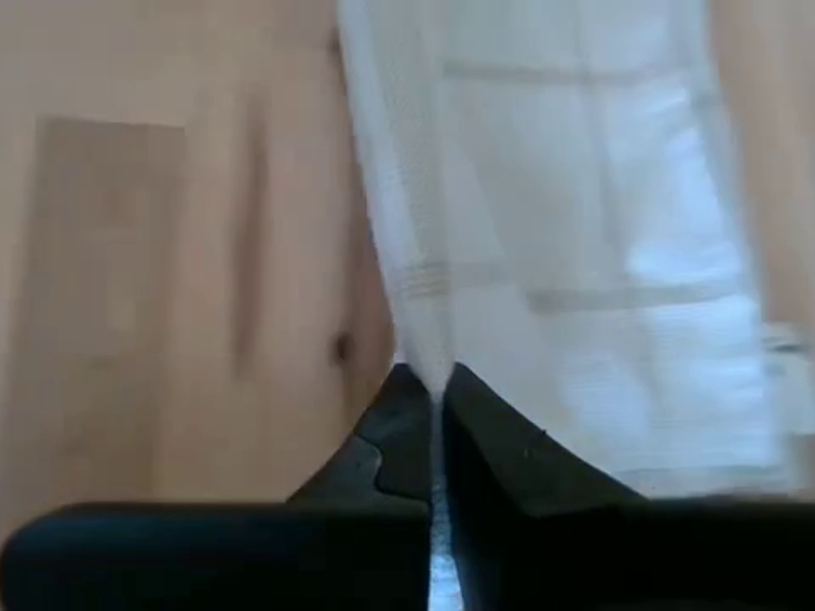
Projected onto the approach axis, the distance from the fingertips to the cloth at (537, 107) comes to 10 cm.
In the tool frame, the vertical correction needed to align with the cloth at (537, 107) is 5 cm up.
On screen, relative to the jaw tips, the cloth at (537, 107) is higher.
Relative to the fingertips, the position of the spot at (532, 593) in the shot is lower.
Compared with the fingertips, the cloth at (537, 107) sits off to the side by 4 cm to the right.
